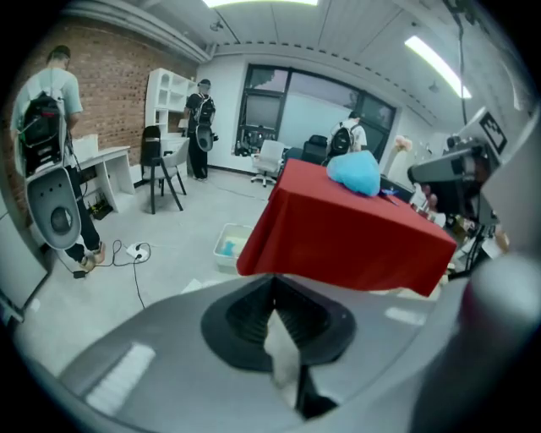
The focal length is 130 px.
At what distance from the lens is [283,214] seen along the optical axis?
263 mm

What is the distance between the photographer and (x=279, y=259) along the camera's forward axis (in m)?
0.30

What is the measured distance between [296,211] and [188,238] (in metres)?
1.14

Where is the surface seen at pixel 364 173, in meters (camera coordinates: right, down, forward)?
(0.279, -0.115, 0.329)

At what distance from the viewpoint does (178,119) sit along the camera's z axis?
6.396ft

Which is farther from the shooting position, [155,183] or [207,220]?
[155,183]

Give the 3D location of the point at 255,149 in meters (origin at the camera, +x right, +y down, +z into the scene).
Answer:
(-0.401, -1.528, 2.928)

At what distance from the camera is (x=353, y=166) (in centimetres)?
35.2

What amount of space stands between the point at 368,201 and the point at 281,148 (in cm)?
247.8

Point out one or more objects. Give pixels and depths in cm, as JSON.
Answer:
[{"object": "table", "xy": [339, 238], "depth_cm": 27.3}, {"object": "white tray", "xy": [230, 246], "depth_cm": 101.4}]

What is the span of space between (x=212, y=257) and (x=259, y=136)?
285.7cm

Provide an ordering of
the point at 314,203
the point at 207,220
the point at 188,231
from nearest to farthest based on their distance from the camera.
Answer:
the point at 314,203 < the point at 188,231 < the point at 207,220

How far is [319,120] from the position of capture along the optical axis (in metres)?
2.43

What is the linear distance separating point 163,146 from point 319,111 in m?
3.11

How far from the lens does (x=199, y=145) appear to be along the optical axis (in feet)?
5.62

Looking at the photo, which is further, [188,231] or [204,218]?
[204,218]

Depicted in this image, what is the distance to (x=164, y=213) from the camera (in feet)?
3.98

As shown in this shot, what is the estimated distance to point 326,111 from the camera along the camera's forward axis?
230.7 cm
